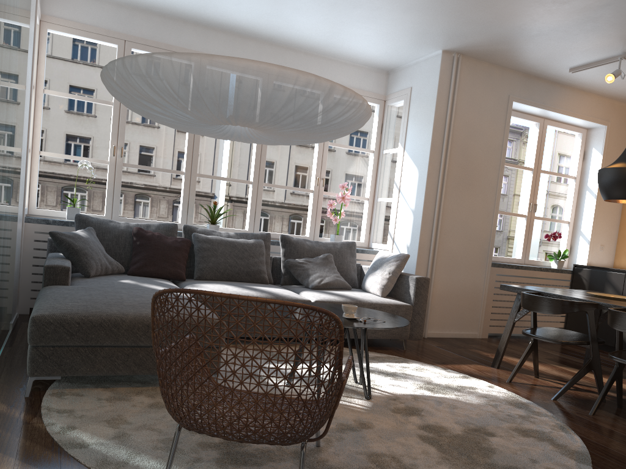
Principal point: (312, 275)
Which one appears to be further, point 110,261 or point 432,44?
point 432,44

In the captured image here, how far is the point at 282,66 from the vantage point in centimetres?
236

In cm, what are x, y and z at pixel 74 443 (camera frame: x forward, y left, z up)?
(213, 94, -67)

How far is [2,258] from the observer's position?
121 inches

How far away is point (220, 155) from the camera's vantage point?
5706 cm

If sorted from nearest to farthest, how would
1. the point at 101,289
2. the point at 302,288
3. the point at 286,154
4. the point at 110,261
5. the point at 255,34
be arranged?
the point at 101,289 → the point at 110,261 → the point at 302,288 → the point at 255,34 → the point at 286,154

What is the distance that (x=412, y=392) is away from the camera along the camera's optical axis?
11.1 feet

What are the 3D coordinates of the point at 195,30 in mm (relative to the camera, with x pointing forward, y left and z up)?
(5120, 1109, 2322)

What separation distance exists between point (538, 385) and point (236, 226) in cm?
5243

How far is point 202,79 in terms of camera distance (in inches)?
93.3

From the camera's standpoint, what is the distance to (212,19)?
501 centimetres

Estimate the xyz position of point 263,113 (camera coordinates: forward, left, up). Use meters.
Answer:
(2.59, 0.24, 0.77)

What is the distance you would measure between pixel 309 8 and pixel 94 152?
57.6 metres

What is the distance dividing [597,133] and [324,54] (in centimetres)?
331

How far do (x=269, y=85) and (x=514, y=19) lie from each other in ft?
9.48

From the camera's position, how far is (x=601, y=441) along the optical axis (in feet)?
9.38

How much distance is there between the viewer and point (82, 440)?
2.17m

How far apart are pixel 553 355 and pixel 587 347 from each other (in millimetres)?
1684

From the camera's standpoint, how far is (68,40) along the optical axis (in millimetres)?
54848

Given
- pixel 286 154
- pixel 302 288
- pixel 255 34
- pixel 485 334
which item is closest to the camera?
pixel 302 288

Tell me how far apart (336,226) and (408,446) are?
173 ft

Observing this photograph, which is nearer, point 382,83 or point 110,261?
point 110,261

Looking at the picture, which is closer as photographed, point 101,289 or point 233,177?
point 101,289
